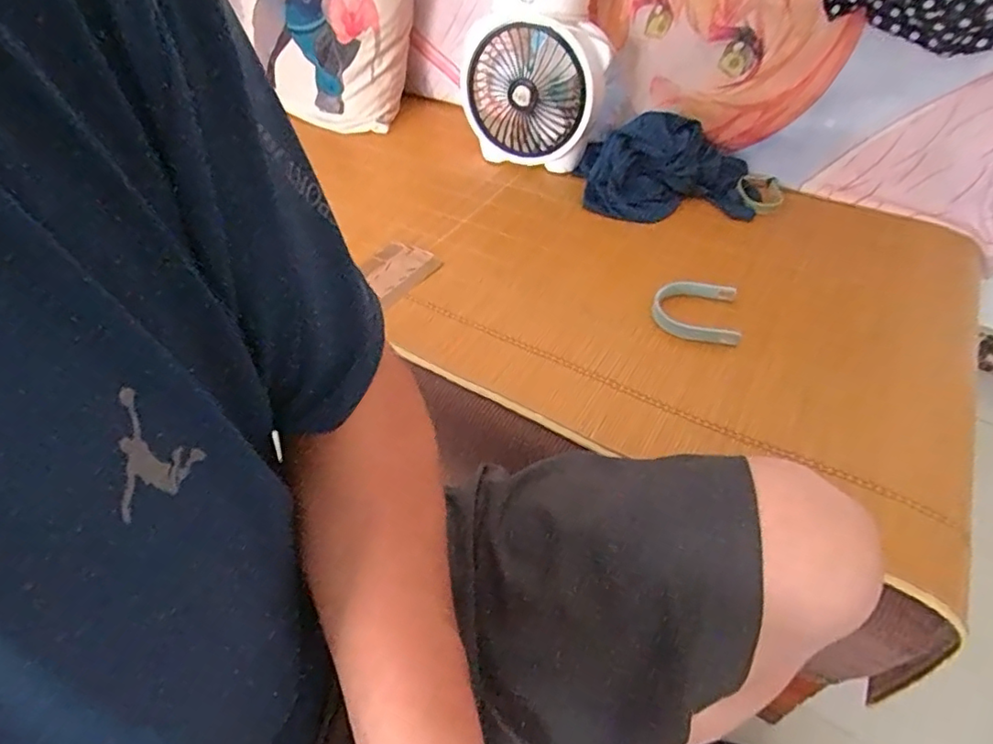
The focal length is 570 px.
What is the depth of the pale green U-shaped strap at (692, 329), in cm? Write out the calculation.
Endpoints: (654, 322), (740, 332)
Physical span ≈ 10.5 cm
Apparent span = √((740 − 654)² + (332 − 322)²) = 87 px
Distance = focal length × physical span ÷ apparent span = 570 × 10.5 ÷ 87 = 68.8 cm
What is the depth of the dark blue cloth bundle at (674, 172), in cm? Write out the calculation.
Endpoints: (575, 170), (747, 166)
Physical span ≈ 27.0 cm
Apparent span = √((747 − 575)² + (170 − 166)²) = 172 px
Distance = focal length × physical span ÷ apparent span = 570 × 27.0 ÷ 172 = 89.5 cm
